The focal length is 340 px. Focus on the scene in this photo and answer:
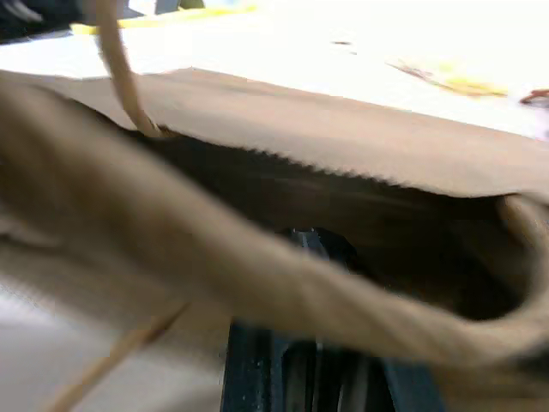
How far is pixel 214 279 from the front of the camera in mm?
60

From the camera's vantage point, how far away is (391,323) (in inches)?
2.19

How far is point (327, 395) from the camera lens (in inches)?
2.44

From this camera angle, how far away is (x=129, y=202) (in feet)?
0.228

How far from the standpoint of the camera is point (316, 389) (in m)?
0.062

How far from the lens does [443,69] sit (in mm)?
474

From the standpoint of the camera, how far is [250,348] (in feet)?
0.200

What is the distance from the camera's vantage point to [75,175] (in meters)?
0.076

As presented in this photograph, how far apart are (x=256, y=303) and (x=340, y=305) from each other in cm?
1.5

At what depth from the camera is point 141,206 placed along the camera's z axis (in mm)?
68

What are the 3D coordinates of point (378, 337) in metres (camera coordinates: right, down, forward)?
(0.018, 0.022, 0.057)

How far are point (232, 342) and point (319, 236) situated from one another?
29mm

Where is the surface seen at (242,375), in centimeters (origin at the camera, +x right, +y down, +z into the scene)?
(-0.5, 2.9, 5.7)

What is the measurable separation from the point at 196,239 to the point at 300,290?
21 millimetres

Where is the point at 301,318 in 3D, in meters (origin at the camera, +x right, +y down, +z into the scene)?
(0.006, 0.020, 0.061)

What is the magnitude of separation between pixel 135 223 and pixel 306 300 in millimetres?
38
